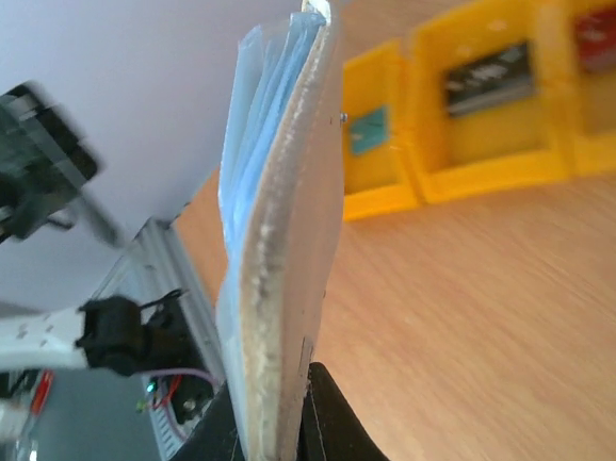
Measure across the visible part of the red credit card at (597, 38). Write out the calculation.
Physical size: about 5.4 cm
Edges: (597, 11), (597, 70)
Size in the image = 70 - 11 = 59 px
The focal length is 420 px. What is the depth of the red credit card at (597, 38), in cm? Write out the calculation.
Distance = focal length * physical size / size in the image = 420 * 5.4 / 59 = 38.4 cm
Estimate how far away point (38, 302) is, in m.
0.819
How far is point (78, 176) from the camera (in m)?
0.262
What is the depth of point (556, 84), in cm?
30.8
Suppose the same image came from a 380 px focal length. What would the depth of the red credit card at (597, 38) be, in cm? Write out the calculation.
Distance = focal length * physical size / size in the image = 380 * 5.4 / 59 = 34.8 cm
